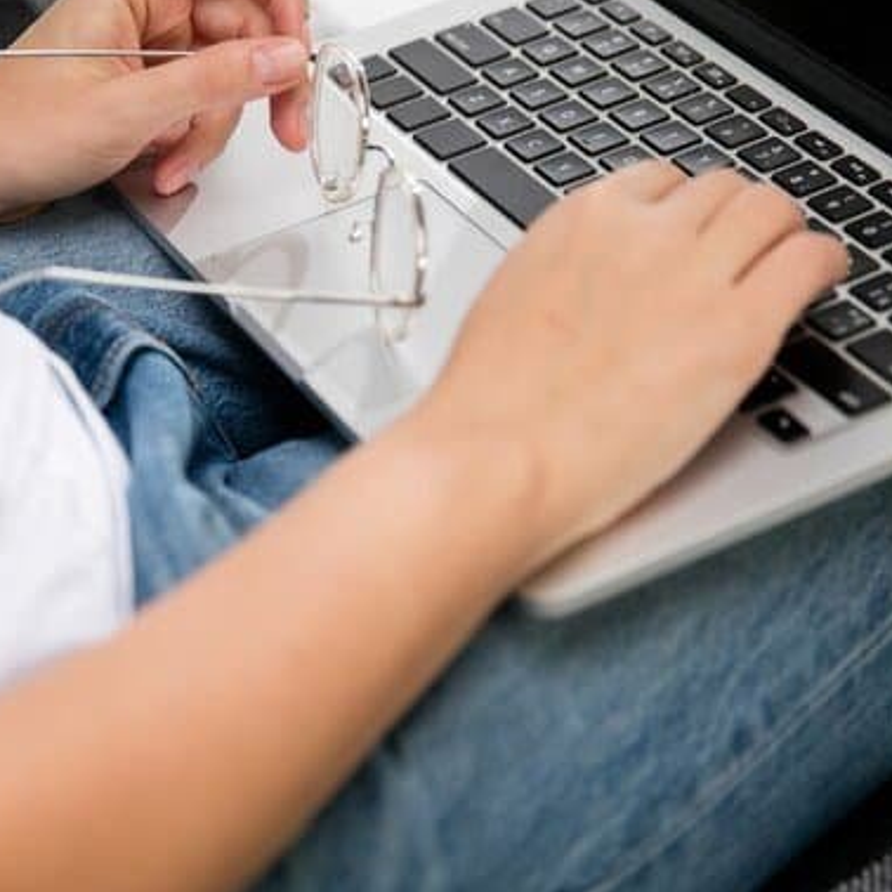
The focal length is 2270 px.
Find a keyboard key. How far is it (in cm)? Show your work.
Position in the image: (503, 185)
Opposite edges: (458, 156), (543, 208)
Apparent size = √((543 − 458)² + (208 − 156)²) = 100 px
Physical size ≈ 3.5 cm
Depth = focal length × physical size ÷ apparent size = 2270 × 3.5 ÷ 100 = 79.5 cm
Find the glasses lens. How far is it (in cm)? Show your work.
Position in the image: (397, 253)
Opposite edges: (397, 171), (397, 340)
Apparent size = 340 − 171 = 169 px
Physical size ≈ 5.8 cm
Depth = focal length × physical size ÷ apparent size = 2270 × 5.8 ÷ 169 = 77.9 cm
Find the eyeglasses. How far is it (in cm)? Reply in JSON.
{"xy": [329, 171], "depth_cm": 81.3}
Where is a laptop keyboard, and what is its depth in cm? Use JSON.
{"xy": [706, 116], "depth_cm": 82.9}
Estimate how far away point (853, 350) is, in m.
0.72
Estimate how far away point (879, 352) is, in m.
0.72
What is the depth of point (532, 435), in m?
0.65
